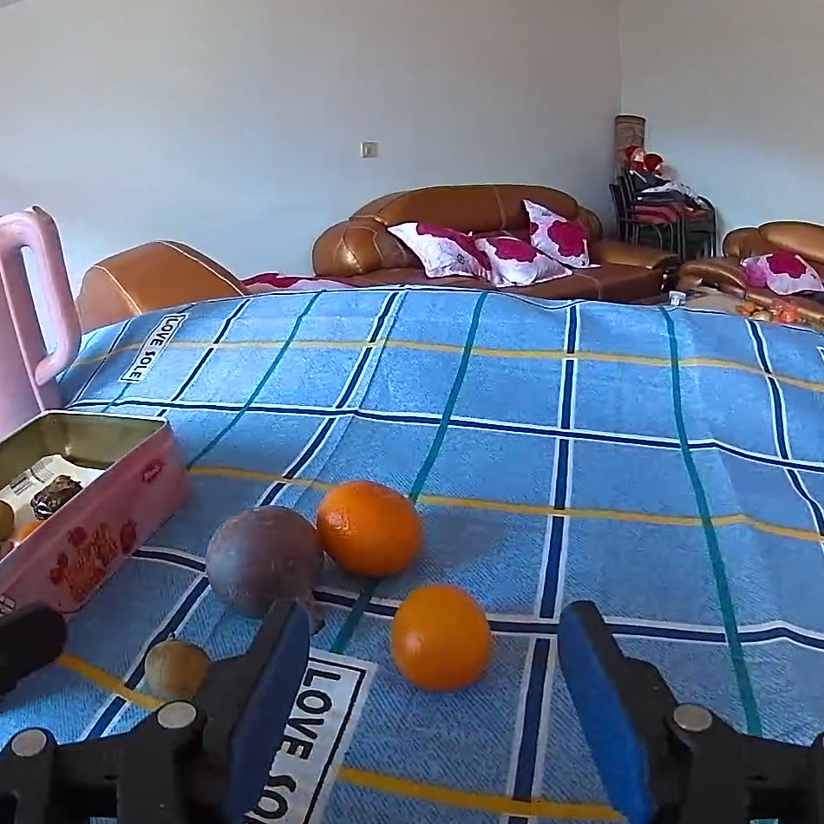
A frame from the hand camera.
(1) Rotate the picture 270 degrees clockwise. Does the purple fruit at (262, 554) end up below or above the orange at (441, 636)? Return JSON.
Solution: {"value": "below"}
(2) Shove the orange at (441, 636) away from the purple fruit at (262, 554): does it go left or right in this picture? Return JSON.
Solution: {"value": "right"}
